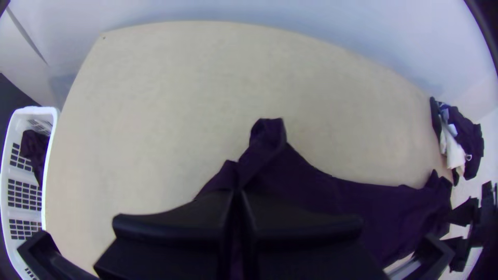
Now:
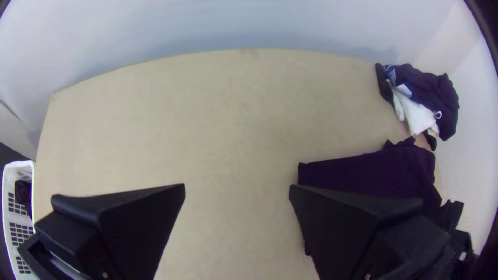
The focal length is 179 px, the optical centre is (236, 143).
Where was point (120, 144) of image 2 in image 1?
[224, 110]
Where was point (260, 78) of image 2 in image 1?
[363, 84]
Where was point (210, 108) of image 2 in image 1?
[330, 99]
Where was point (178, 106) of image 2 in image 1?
[299, 86]
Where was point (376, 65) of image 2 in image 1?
[431, 98]
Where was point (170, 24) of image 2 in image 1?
out of view
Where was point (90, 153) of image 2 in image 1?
[167, 112]
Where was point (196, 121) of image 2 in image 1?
[319, 109]
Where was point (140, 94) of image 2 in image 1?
[249, 57]
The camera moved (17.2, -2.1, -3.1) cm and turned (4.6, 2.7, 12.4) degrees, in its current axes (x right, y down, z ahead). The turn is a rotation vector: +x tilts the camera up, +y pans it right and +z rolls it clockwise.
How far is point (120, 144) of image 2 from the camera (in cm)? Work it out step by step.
In image 1: (224, 110)
Lens distortion: too large to triangulate
Estimated depth ~ 27.1 cm
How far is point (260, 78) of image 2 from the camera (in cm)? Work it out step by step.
In image 1: (363, 84)
Lens distortion: too large to triangulate
Estimated depth ~ 33.9 cm
